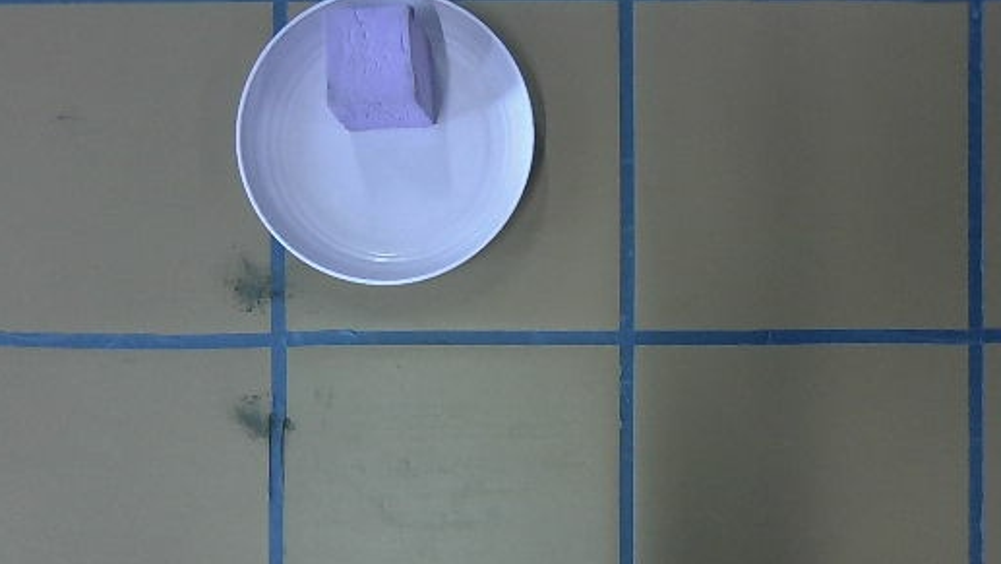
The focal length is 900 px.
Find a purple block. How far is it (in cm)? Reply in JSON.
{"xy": [380, 68], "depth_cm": 55.7}
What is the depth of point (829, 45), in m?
0.623
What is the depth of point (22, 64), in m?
0.625
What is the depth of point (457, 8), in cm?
60.1
